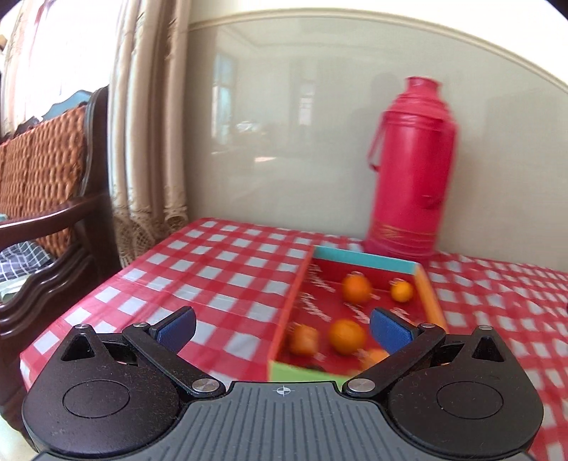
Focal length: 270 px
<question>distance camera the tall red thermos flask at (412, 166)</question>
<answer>I'd say 39.3 cm.</answer>
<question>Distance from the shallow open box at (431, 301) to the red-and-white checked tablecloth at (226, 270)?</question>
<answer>30.8 cm</answer>
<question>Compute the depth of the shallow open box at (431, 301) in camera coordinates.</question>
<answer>I'd say 27.9 cm.</answer>
